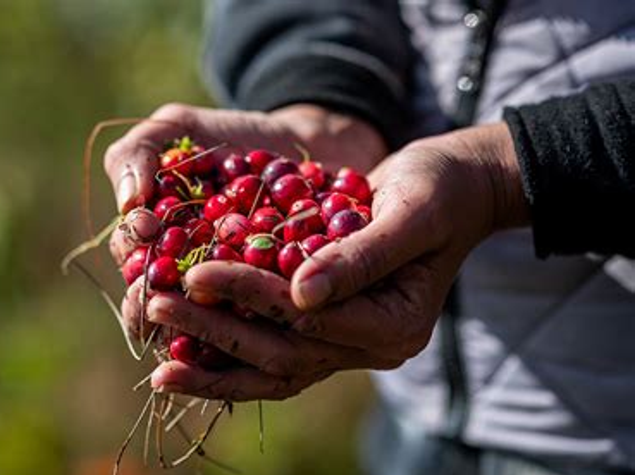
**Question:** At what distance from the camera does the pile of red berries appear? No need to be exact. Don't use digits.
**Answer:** sixty-eight centimetres

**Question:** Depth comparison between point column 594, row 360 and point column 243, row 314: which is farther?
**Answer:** point column 594, row 360

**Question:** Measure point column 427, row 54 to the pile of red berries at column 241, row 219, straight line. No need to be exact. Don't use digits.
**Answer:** nineteen centimetres

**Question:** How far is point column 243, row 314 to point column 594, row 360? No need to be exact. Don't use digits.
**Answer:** twenty-one centimetres

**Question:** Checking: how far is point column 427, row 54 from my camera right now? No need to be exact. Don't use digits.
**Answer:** eighty-two centimetres

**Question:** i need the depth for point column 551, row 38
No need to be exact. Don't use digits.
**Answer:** seventy-five centimetres

